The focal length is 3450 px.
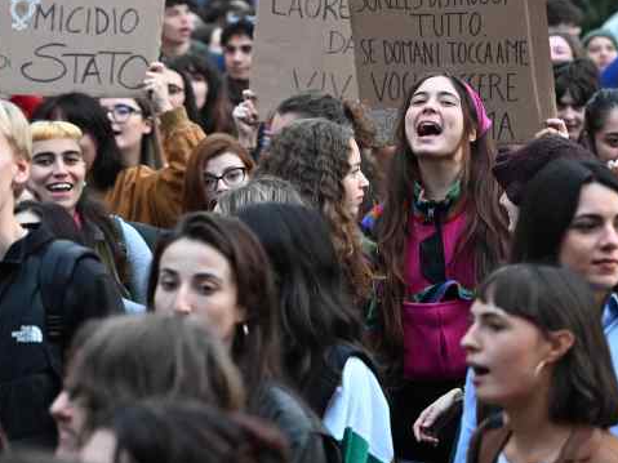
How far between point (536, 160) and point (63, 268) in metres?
2.22

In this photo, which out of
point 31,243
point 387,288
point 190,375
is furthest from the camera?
point 387,288

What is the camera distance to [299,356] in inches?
328

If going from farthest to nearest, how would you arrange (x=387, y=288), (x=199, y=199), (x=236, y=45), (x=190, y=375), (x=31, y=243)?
(x=236, y=45), (x=199, y=199), (x=387, y=288), (x=31, y=243), (x=190, y=375)

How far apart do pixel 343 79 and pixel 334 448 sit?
7.10 metres

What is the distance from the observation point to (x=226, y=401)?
6124mm

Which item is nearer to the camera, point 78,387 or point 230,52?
point 78,387

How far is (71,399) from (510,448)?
5.62 ft

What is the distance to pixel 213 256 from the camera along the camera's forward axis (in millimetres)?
7587

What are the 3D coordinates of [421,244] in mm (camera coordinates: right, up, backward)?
(341, -39, -10485)

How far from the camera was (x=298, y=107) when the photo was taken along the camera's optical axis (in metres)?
12.3

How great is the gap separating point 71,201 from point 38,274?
3.15 m

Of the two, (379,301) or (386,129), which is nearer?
(379,301)

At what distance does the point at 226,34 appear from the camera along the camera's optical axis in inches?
750

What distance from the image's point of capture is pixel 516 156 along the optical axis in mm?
10187

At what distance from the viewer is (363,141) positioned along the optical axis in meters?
12.3

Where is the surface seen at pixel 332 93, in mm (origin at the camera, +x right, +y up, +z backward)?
(98, 580, -14492)

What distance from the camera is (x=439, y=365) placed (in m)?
10.1

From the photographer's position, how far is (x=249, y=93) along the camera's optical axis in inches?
566

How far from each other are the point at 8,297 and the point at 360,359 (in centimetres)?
94

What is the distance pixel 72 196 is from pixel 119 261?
0.59 m

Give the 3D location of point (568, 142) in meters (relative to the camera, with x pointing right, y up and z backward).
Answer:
(0.76, 0.26, -10.17)

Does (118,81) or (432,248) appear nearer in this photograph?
(432,248)
